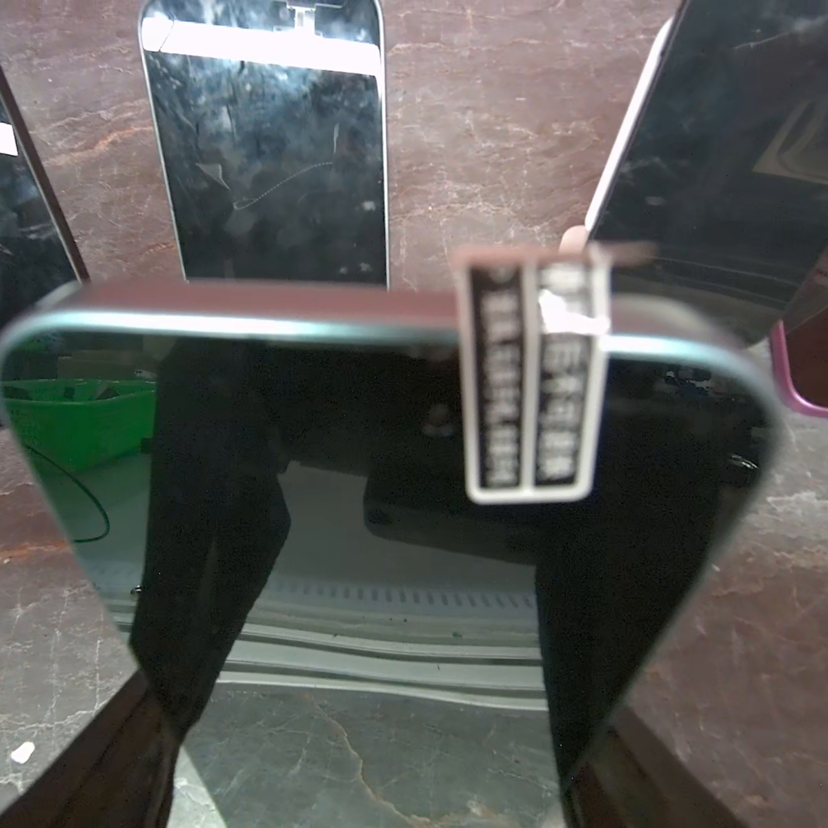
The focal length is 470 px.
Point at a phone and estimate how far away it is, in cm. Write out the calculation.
Location: (264, 76)
Edge pixels: (158, 143), (386, 143)
Size in the image = 386 − 158 = 228 px
Real size ≈ 7.1 cm
Depth = focal length × real size ÷ size in the image = 470 × 7.1 ÷ 228 = 14.6 cm
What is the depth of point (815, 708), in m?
0.172
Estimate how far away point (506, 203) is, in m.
0.276
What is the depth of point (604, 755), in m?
0.070
